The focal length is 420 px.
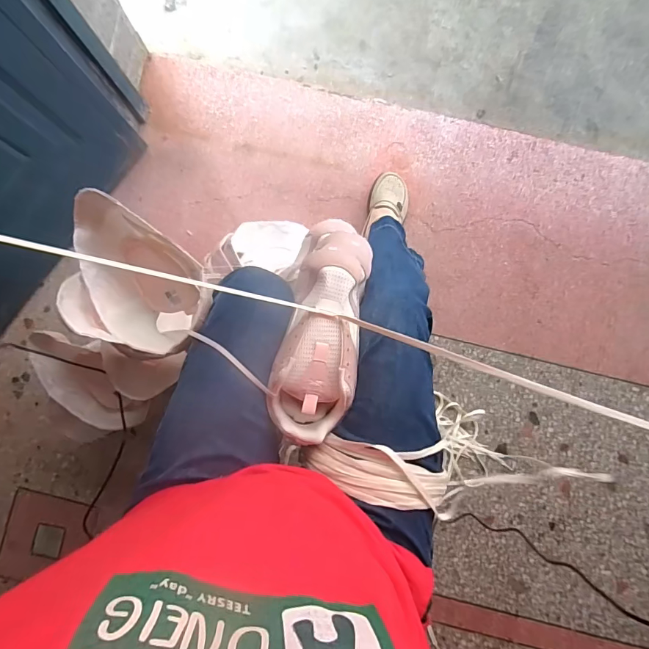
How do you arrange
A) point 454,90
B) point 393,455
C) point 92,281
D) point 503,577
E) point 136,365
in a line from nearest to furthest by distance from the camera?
point 393,455, point 92,281, point 136,365, point 503,577, point 454,90

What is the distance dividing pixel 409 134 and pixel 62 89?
71.1 centimetres

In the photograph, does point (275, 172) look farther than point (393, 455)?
Yes

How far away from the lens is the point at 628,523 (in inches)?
37.01

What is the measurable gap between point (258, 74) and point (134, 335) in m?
0.787

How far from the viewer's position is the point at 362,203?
964 mm

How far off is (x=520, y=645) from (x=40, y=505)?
1.112 meters

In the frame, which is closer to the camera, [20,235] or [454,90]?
[20,235]

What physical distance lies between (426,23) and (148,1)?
723 millimetres

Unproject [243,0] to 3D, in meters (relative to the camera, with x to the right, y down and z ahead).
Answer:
(-0.213, -0.852, 1.095)

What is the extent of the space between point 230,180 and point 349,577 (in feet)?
2.837

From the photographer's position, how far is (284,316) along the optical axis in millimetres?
502

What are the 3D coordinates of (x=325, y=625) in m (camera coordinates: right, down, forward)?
(0.001, 0.180, 0.249)

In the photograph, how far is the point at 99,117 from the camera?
812 mm

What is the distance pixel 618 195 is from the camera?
3.323ft

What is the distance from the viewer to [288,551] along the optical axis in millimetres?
338

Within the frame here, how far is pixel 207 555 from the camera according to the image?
1.018 feet

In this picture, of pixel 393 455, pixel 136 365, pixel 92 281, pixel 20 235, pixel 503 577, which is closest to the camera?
pixel 393 455

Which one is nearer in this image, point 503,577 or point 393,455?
point 393,455

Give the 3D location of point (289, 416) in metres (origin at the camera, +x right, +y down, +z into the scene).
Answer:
(-0.044, 0.115, 0.521)

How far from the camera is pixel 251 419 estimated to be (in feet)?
1.606

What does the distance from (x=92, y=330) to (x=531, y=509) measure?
3.082ft

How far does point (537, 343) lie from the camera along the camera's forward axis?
94.4cm
